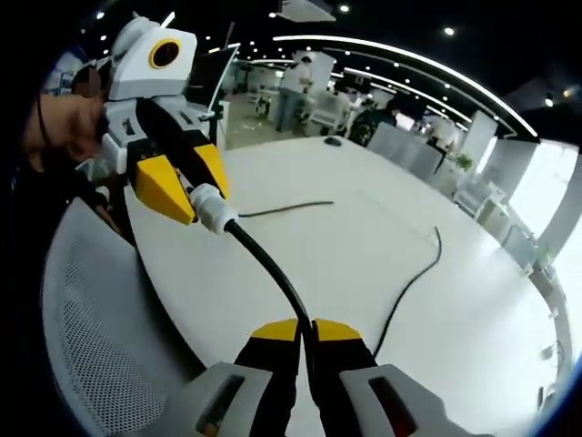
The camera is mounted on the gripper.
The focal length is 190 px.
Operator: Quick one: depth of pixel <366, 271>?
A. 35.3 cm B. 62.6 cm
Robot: A
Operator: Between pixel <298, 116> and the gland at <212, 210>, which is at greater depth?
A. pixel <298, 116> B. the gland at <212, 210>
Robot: A
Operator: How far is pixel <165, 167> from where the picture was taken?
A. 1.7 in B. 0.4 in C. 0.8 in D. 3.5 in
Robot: D
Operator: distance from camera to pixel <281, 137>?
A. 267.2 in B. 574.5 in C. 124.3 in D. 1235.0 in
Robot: C
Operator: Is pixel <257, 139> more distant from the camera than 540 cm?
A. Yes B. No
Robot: B
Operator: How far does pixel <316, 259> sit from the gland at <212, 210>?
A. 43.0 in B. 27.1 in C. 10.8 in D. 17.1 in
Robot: C
